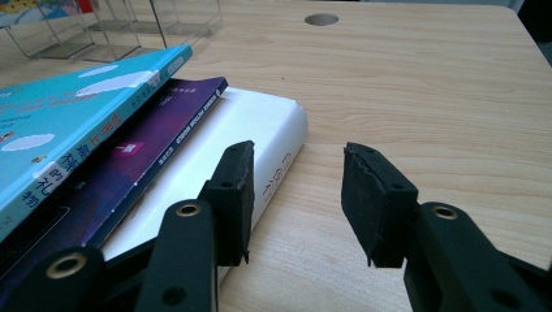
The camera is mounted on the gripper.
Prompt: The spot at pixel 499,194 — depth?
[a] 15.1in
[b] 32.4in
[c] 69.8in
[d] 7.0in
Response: d

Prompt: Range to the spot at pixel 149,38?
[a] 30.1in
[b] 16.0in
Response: b

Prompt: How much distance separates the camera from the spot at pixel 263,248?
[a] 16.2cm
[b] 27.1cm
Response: a

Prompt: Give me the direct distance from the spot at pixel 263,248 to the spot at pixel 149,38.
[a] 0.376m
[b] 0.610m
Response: a

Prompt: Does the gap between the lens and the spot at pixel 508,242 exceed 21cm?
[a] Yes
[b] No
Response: b

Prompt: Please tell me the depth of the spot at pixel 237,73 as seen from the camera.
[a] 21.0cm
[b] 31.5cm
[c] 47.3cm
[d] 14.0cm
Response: b

